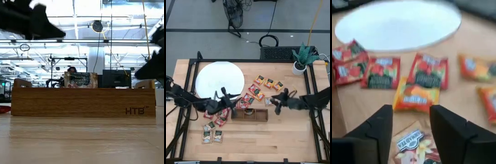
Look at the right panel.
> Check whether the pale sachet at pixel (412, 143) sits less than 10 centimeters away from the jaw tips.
yes
